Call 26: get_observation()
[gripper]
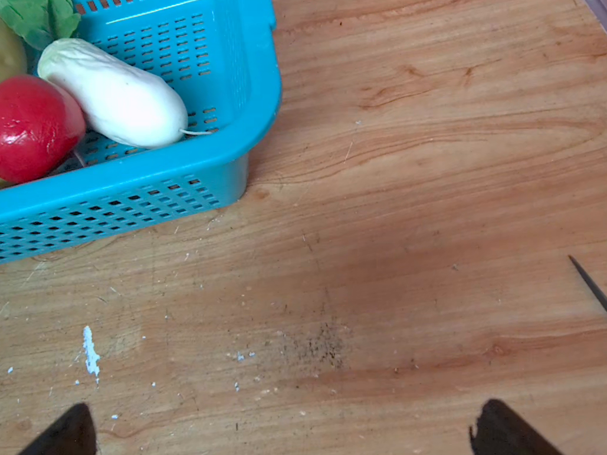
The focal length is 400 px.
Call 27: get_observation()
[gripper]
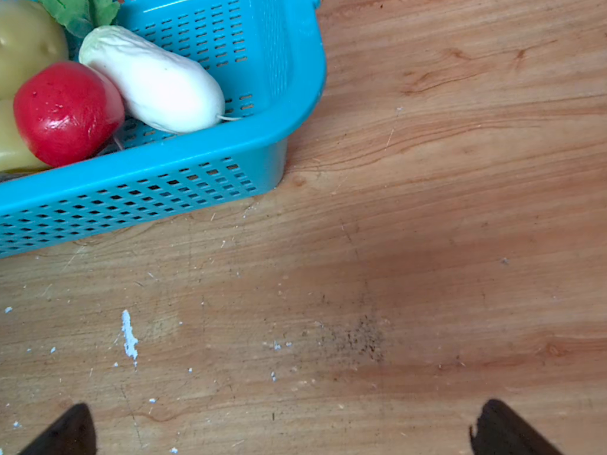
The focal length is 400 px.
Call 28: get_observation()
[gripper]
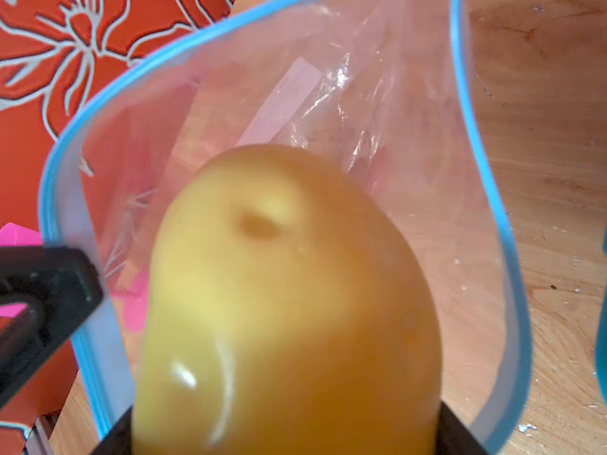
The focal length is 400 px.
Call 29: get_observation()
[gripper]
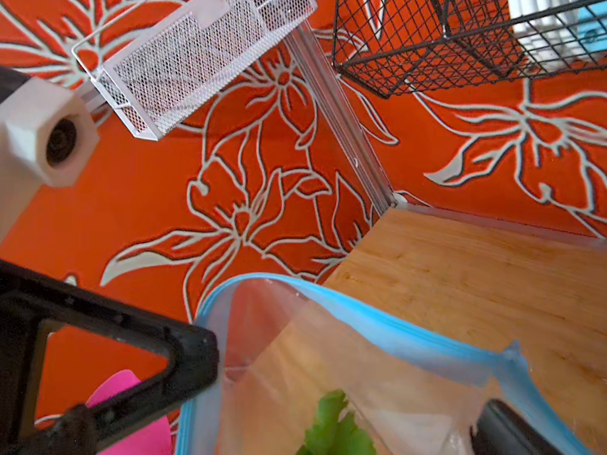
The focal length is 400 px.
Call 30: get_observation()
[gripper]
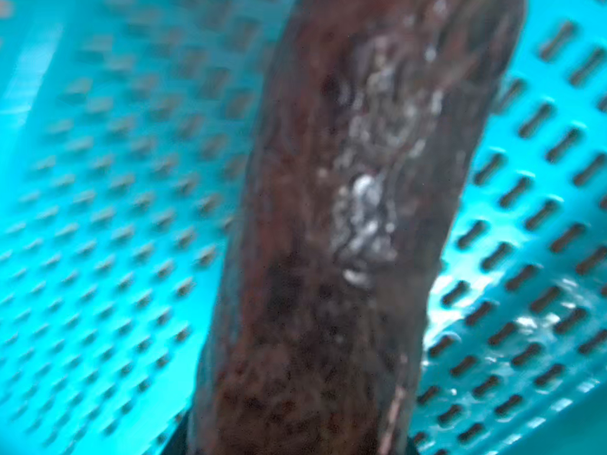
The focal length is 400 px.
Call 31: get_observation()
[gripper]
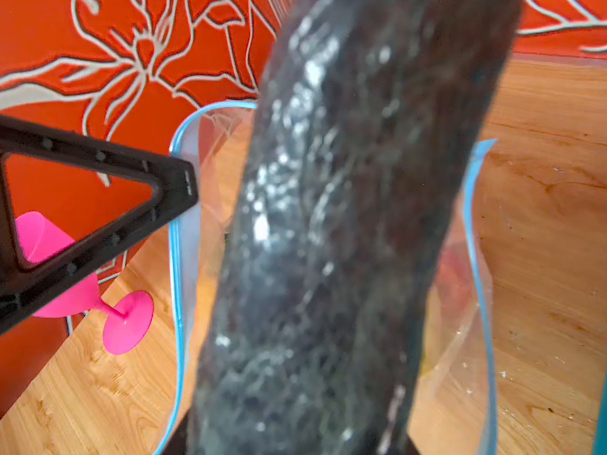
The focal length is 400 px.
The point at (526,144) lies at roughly 40.5 centimeters from the camera.
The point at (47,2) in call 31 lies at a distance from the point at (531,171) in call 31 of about 55.2 centimeters.
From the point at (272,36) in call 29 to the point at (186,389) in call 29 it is 42.6 centimeters.
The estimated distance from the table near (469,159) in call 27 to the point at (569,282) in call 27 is 8.1 centimeters.
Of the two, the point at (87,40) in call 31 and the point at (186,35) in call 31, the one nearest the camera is the point at (87,40) in call 31.
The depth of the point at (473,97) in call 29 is 48.5 centimeters.
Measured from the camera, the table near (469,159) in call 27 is 24.6 centimeters away.
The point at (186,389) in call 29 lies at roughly 12.5 centimeters from the camera.
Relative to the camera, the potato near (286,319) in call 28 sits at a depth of 7.0 centimeters.
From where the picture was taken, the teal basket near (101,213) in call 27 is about 22.0 centimeters away.
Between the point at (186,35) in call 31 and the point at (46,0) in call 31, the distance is 18.4 centimeters.
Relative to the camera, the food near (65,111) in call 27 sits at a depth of 21.7 centimeters.
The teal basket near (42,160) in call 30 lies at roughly 13.4 centimeters from the camera.
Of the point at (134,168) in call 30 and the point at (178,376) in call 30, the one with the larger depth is the point at (178,376) in call 30.
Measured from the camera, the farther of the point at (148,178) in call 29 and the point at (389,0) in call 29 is the point at (148,178) in call 29.
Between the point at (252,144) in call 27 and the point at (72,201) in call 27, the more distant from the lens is the point at (72,201) in call 27.
